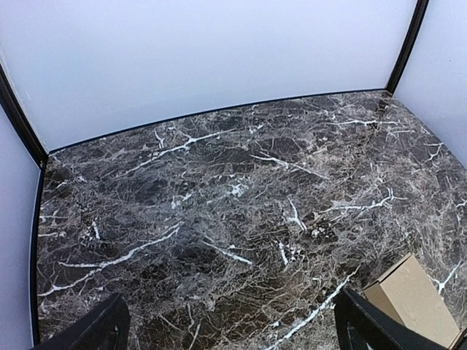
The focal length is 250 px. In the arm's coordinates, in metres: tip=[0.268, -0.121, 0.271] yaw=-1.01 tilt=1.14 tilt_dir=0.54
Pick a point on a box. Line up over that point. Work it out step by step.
Box: pixel (404, 293)
Where the gripper would land: (223, 342)
Gap right in the image ≈ 0.267 m
Gap up in the image ≈ 0.032 m
Image right, in the arm's axes = (cos(yaw), sin(yaw)) = (cos(-1.01), sin(-1.01)) = (0.532, -0.847)
Image up, in the arm's axes = (-sin(yaw), cos(yaw)) = (0.847, 0.532)
Move = gap right × image right + gap up × image up = 0.267 × (0.532, -0.847) + 0.032 × (0.847, 0.532) = (0.169, -0.209) m
Goal = tip + move = (0.268, -0.121) + (0.169, -0.209) = (0.437, -0.330) m
Distance to move = √(0.169² + (-0.209)²) = 0.269 m
Lined up before the move (within 0.02 m)? 0.269 ≥ 0.02, so no
